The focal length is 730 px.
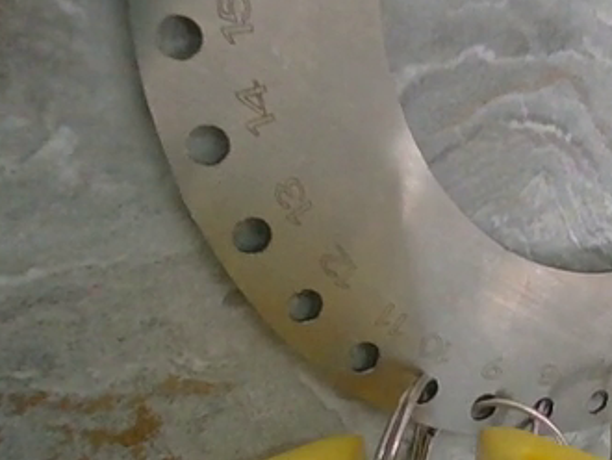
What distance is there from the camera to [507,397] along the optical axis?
0.11 meters

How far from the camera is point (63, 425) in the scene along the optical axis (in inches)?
3.29

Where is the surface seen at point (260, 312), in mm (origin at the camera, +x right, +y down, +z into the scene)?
(-5, 10, 87)

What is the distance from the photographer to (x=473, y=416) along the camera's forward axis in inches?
4.18

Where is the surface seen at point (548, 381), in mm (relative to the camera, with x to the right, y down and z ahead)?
(38, 24, 111)

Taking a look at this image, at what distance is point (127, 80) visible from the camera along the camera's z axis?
76 mm

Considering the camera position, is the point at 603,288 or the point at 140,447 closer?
the point at 140,447

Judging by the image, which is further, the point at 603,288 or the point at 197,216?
the point at 603,288

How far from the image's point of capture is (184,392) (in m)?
0.09

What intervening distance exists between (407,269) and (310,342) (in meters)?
0.01

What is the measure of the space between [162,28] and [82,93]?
0.01 meters

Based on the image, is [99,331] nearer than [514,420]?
Yes

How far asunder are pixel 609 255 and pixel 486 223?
2.6cm

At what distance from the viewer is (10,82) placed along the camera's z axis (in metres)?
0.07

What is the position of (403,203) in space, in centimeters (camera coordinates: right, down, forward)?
(1.2, -0.3, 9.1)

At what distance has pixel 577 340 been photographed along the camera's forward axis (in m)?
0.11

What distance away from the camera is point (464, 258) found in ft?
0.32

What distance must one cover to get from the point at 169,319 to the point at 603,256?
2.62 inches

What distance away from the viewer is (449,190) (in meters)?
0.09

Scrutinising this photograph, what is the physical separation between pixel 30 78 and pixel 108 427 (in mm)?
39

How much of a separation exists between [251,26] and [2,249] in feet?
0.11
